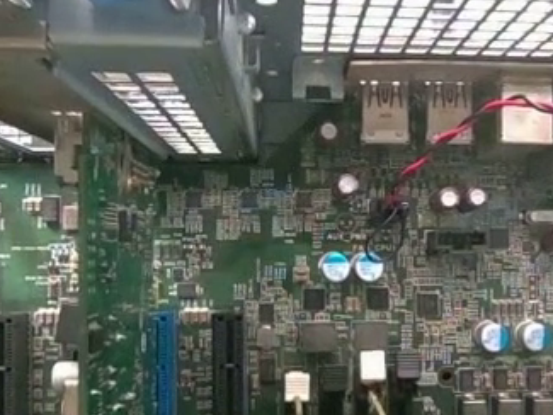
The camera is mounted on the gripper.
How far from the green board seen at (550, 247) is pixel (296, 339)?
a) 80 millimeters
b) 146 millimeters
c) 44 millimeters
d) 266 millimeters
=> a
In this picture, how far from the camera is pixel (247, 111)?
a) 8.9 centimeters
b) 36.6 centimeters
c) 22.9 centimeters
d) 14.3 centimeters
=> d
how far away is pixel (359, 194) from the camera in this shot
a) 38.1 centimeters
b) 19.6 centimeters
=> b
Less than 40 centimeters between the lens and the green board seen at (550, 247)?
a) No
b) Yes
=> b
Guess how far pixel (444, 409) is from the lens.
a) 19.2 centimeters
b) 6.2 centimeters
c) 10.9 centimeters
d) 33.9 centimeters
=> a
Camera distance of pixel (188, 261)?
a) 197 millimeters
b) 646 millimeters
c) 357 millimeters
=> a
